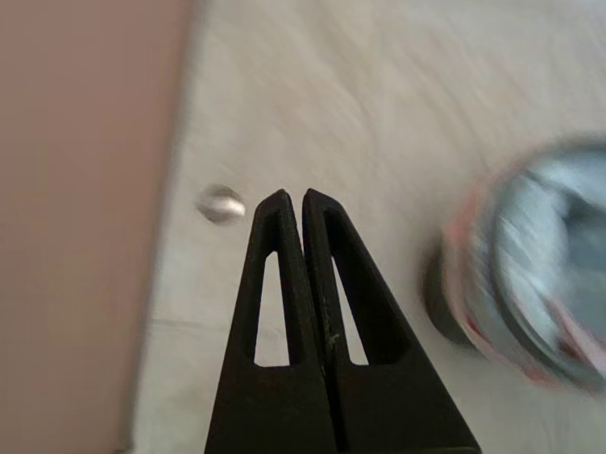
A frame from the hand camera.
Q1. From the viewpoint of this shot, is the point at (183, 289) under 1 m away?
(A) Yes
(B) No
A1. (A)

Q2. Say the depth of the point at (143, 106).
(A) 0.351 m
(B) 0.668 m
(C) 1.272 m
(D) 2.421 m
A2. (B)

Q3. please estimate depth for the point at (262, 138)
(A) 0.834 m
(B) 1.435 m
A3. (A)

